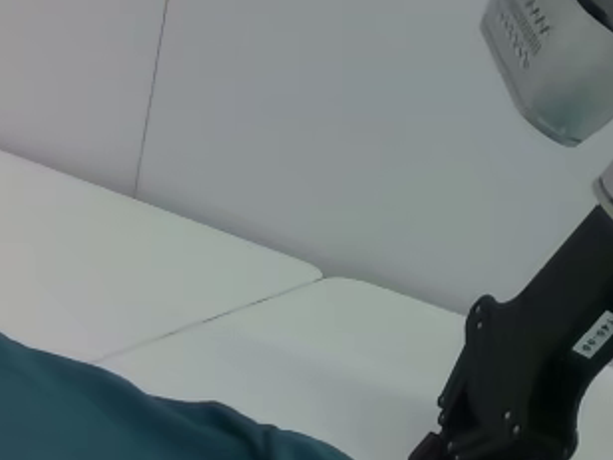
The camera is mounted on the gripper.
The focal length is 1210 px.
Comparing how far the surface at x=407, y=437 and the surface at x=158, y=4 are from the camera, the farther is the surface at x=158, y=4.
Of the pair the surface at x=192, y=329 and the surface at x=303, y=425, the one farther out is the surface at x=192, y=329.
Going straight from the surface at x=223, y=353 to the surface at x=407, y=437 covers 124 millimetres.
